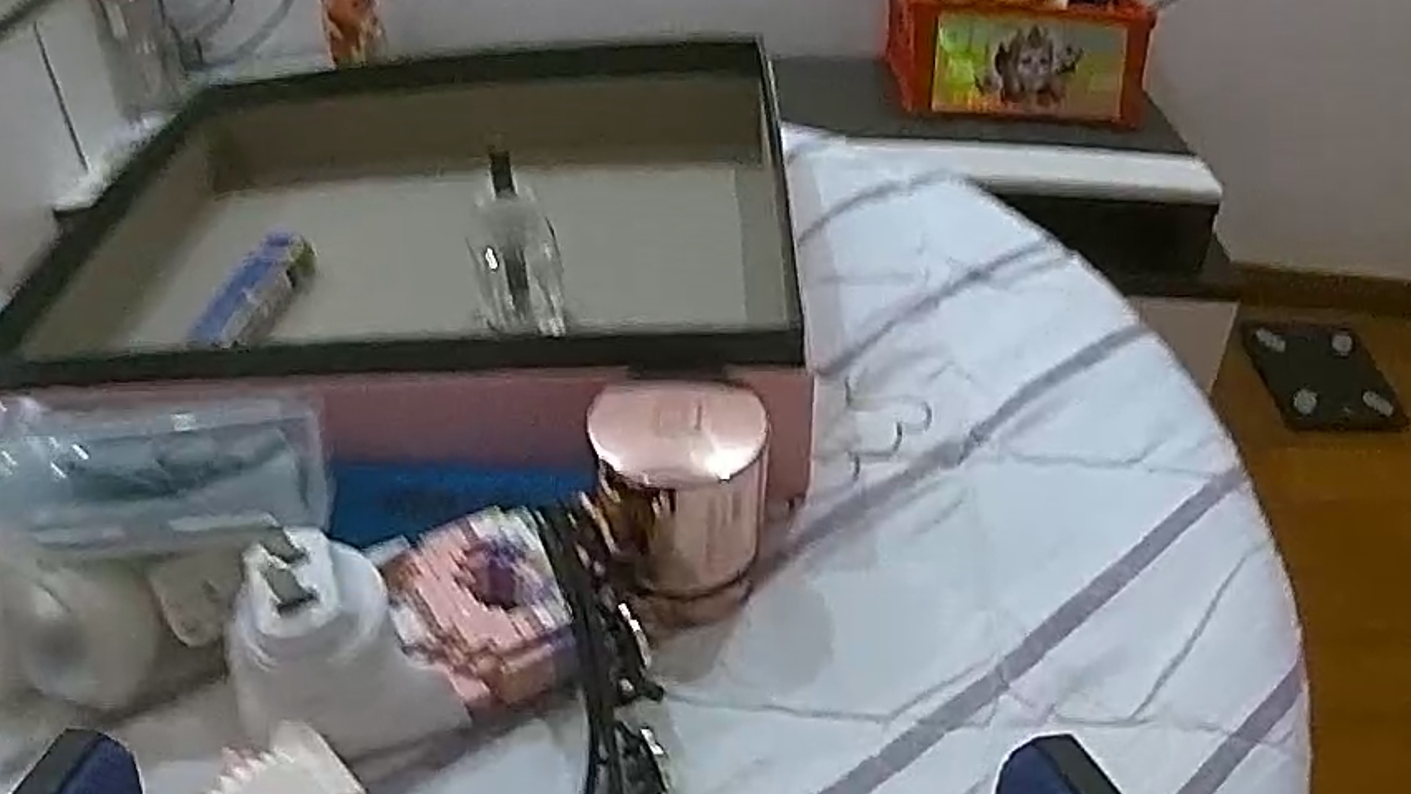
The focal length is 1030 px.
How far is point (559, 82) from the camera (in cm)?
45.7
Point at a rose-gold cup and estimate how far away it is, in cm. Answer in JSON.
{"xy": [677, 451], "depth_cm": 24.7}
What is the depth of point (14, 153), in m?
1.132
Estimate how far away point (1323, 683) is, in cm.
93.3
